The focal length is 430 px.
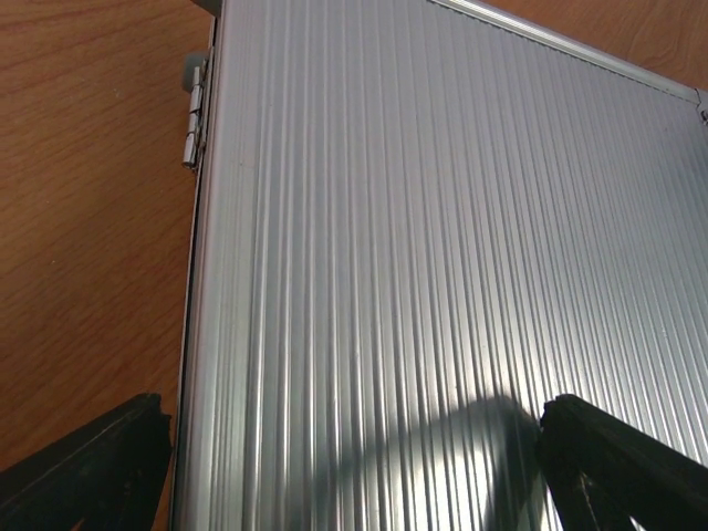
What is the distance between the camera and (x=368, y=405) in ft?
0.268

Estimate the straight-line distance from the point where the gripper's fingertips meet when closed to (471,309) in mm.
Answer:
36

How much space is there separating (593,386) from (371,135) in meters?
0.080

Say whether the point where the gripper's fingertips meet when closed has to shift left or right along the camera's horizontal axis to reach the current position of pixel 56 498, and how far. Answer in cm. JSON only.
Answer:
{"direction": "left", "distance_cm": 4.3}

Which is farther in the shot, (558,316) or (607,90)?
(607,90)

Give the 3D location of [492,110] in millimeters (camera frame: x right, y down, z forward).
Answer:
(40, -44, 121)

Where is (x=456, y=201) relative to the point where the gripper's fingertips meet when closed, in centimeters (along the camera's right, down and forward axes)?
(2.4, -5.1, 1.0)

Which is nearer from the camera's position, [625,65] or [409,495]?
[409,495]

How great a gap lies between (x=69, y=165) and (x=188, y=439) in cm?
10.6

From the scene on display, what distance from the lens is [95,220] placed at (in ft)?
0.429

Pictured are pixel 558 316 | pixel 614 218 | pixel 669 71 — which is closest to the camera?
pixel 558 316

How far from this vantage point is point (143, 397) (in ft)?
0.294

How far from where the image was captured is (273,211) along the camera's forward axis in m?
0.086

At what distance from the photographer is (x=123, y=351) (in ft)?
0.402

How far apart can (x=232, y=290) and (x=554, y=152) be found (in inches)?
3.96

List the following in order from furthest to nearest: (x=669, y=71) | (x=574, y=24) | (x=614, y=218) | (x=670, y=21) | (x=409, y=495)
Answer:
(x=670, y=21), (x=669, y=71), (x=574, y=24), (x=614, y=218), (x=409, y=495)

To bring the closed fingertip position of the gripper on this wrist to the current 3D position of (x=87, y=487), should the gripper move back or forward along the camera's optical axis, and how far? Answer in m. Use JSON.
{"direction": "back", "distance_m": 0.028}

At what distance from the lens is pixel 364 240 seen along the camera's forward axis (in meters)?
0.092

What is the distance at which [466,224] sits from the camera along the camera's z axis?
0.104m

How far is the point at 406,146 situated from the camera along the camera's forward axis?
0.344ft

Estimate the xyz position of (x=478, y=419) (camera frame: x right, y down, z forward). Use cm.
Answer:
(2.6, 3.2, 8.9)

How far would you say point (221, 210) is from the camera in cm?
8.2

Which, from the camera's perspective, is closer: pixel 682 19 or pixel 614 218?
pixel 614 218

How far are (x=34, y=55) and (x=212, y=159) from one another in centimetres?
10.4

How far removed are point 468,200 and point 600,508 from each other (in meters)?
0.069

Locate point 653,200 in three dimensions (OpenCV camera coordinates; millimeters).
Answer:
(97, -21, 137)

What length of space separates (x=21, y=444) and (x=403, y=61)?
138mm
